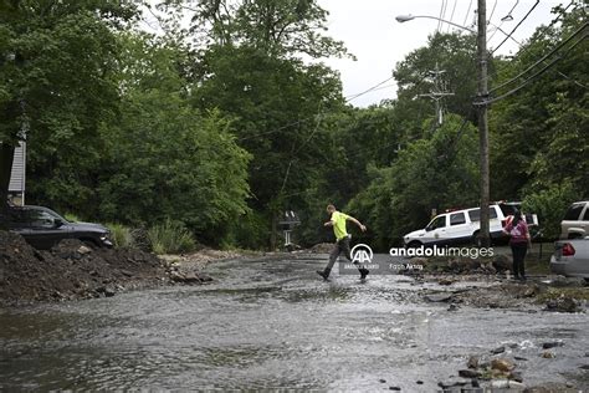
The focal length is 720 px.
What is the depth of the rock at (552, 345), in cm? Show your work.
Opposite edges: (541, 346), (564, 343)
True size ~ 27.7 cm
Size in pixels = sqrt((564 - 541)**2 + (346 - 343)**2) = 23 px
Depth = focal length * true size / size in pixels = 720 * 27.7 / 23 = 867.1 cm
